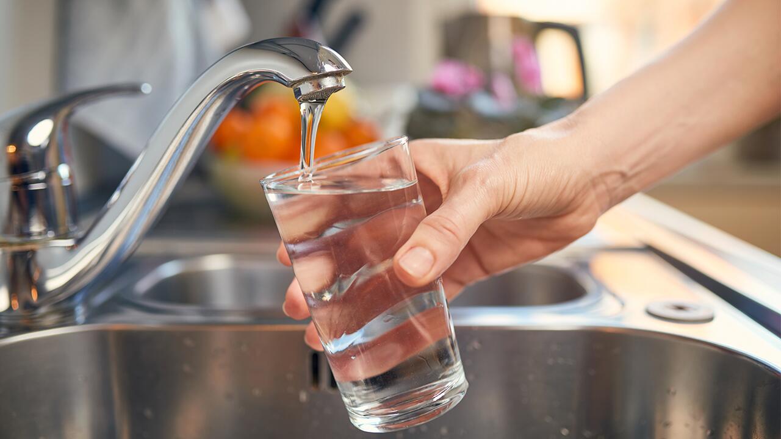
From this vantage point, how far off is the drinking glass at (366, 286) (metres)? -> 0.511 m.
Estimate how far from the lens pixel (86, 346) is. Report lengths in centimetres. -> 63.5 cm.
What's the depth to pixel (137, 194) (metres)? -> 0.605 m.
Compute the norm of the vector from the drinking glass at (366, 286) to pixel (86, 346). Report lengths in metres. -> 0.211 m.
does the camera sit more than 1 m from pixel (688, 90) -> Nope.
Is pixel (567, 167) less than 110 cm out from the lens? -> Yep.
